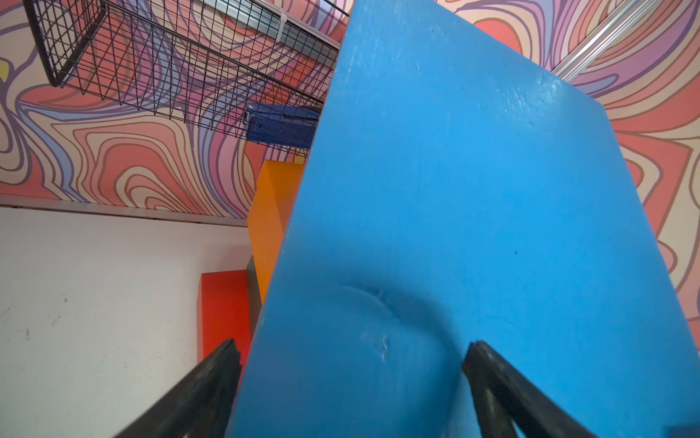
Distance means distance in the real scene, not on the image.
- dist the spot at (570, 275) to the spot at (388, 44): 0.17 m
- dist the spot at (306, 221) to the spot at (459, 411): 0.09 m
- dist the spot at (105, 139) to the spot at (558, 199): 0.65 m
- z offset the spot at (426, 65) from the spot at (306, 221): 0.06 m
